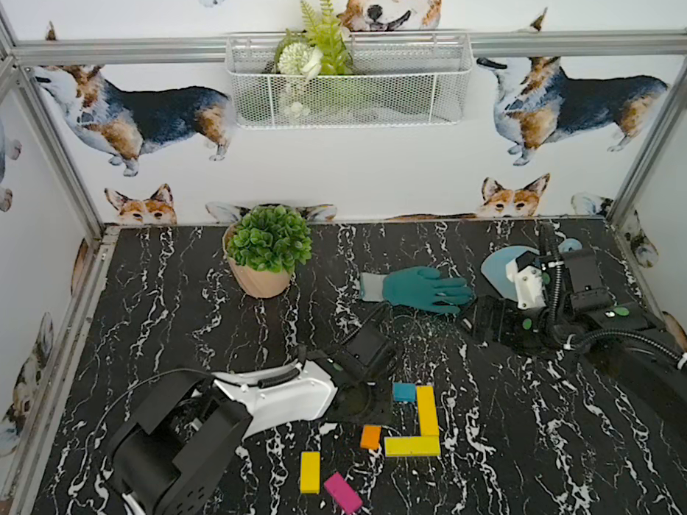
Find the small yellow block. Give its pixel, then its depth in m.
(309, 461), 0.886 m
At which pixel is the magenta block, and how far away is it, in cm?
(341, 490), 86.0 cm
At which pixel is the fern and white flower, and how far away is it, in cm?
(314, 62), 83.1 cm
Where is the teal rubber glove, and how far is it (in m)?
(426, 287), 1.114 m
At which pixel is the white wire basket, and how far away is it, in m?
(395, 79), 0.860 m
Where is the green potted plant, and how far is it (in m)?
(263, 246), 0.977 m
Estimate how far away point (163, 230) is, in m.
1.24
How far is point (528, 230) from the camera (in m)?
1.23
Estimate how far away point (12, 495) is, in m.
0.91
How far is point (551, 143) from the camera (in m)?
1.14
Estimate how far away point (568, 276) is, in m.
0.67
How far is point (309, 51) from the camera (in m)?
0.84
